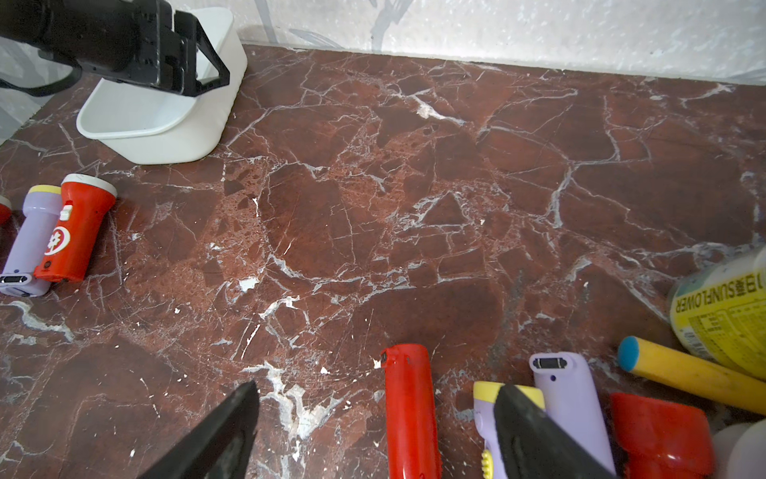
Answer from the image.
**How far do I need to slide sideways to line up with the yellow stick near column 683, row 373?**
Around 216 millimeters to the right.

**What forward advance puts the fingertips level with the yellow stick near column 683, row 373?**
It's 69 millimeters.

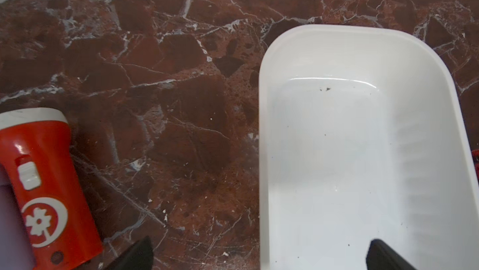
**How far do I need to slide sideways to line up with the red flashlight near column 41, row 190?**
Around 157 millimeters to the left.

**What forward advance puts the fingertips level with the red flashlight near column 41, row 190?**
It's 62 millimeters.

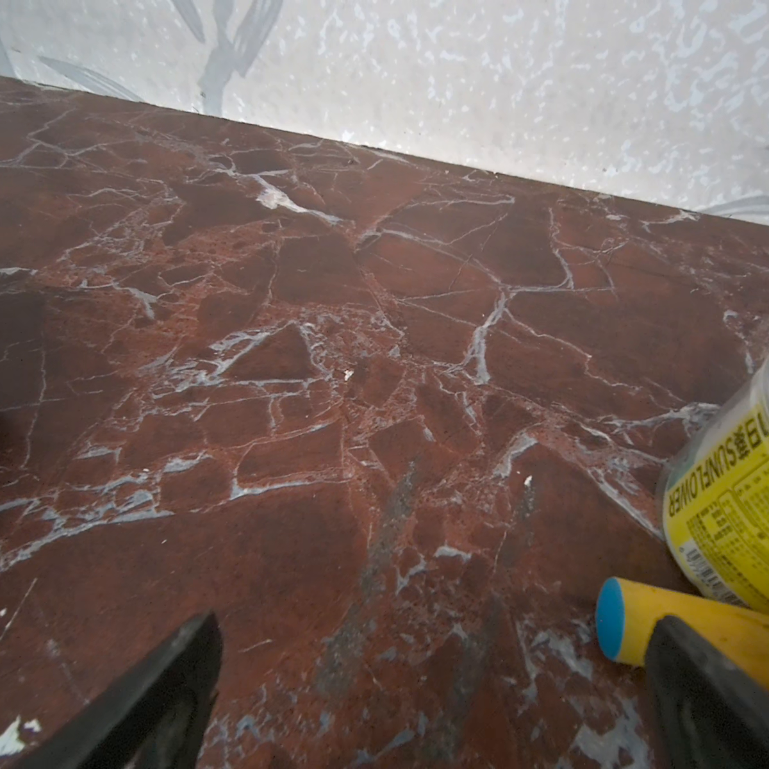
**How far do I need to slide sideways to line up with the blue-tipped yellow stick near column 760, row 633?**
Around 111 millimeters to the right.

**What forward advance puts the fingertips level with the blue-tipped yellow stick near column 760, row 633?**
It's 34 millimeters.

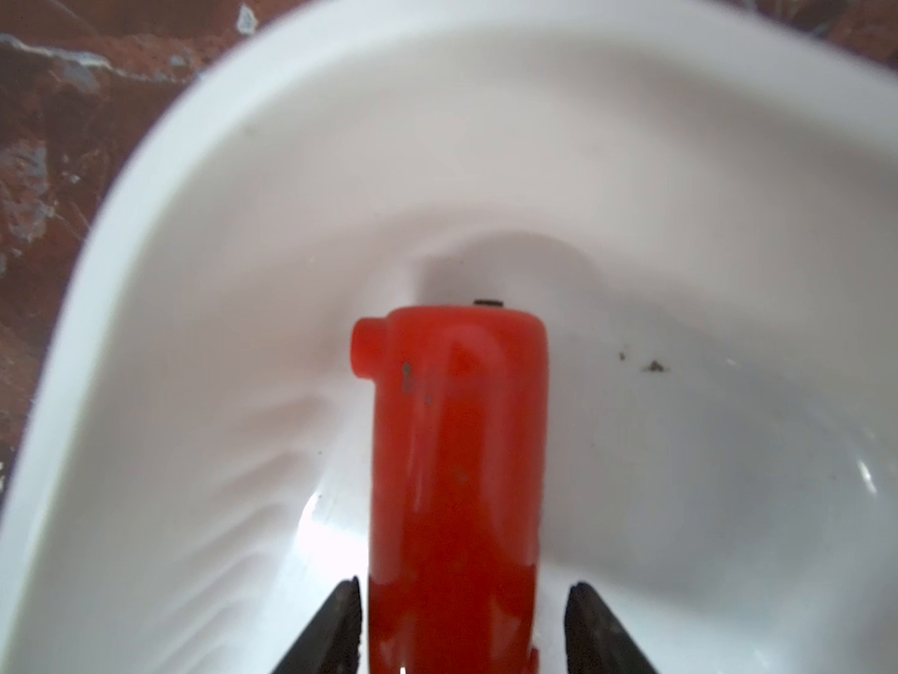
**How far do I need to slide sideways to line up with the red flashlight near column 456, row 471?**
Around 1 millimeter to the left.

